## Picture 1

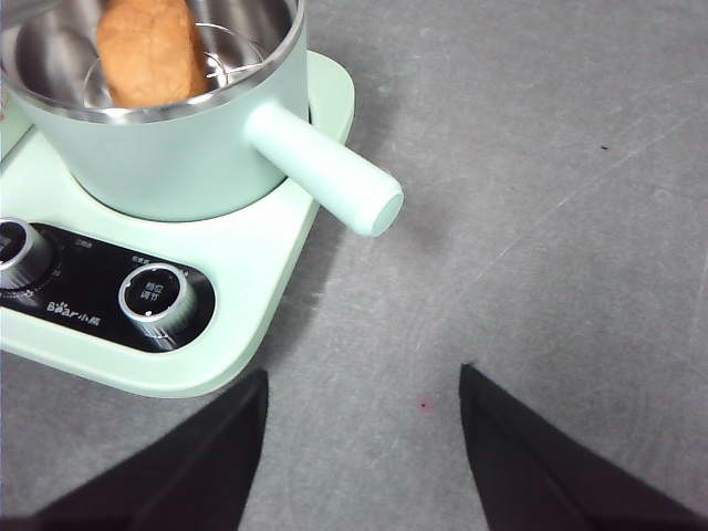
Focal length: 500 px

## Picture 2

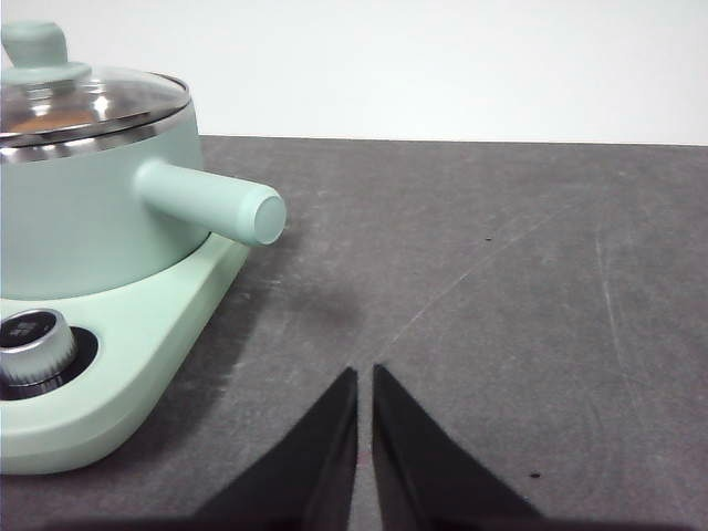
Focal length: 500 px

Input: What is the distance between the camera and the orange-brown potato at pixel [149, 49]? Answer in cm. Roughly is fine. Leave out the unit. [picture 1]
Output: 24
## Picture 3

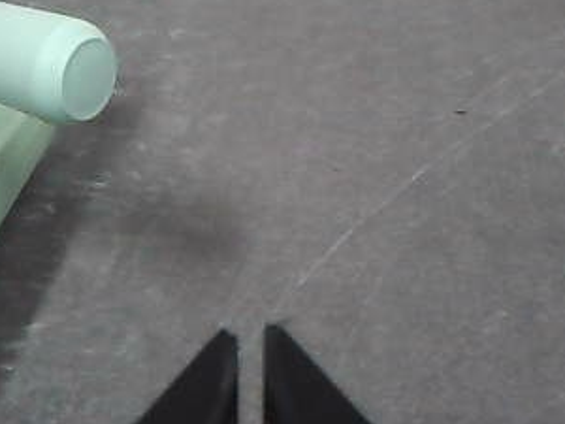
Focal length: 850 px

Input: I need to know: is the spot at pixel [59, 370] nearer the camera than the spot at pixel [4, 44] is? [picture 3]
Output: No
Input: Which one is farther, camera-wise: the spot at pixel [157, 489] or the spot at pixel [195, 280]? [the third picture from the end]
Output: spot at pixel [195, 280]
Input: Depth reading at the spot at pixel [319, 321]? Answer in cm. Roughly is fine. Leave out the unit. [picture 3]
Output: 33
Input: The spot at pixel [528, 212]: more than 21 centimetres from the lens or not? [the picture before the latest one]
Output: Yes
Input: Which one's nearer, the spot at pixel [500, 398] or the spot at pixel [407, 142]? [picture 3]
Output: spot at pixel [500, 398]
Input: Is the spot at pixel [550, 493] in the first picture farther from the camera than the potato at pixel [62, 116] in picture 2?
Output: No
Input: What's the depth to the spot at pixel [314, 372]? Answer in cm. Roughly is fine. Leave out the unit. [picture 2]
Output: 31
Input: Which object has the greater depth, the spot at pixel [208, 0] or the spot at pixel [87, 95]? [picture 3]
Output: spot at pixel [208, 0]
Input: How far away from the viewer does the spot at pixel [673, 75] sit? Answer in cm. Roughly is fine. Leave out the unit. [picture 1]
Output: 46
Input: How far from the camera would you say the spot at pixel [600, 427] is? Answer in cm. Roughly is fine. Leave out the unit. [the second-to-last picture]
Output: 28
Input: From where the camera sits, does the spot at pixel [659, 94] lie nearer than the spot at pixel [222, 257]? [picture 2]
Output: No
